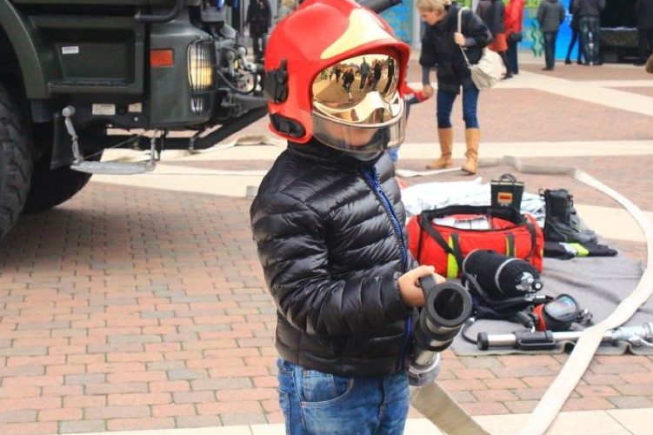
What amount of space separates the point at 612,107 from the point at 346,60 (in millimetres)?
14401

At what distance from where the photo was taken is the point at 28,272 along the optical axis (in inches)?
265

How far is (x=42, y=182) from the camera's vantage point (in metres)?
8.15

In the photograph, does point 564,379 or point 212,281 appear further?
point 212,281

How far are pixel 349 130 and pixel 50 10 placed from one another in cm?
419

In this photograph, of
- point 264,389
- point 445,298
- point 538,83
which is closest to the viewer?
point 445,298

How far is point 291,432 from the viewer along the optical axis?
279 cm

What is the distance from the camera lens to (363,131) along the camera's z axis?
2.64m

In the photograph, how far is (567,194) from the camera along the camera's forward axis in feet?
24.0

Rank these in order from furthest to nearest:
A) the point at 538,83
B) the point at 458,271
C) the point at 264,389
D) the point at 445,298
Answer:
1. the point at 538,83
2. the point at 458,271
3. the point at 264,389
4. the point at 445,298

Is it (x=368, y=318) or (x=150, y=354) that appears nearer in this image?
(x=368, y=318)

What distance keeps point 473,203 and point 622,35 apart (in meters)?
19.5

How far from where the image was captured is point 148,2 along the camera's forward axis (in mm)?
6296

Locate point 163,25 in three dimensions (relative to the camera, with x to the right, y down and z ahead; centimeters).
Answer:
(-92, -108, 636)

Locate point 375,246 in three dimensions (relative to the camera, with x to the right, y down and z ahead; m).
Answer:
(0.12, 0.07, 2.71)

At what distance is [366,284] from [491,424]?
214 centimetres

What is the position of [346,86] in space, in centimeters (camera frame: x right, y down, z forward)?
(5, -31, 267)

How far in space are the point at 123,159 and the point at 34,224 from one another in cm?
84

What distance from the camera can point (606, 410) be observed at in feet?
15.3

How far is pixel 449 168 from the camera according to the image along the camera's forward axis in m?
10.7

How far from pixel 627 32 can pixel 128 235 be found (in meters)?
20.2

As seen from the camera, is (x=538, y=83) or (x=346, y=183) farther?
(x=538, y=83)

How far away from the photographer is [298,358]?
108 inches
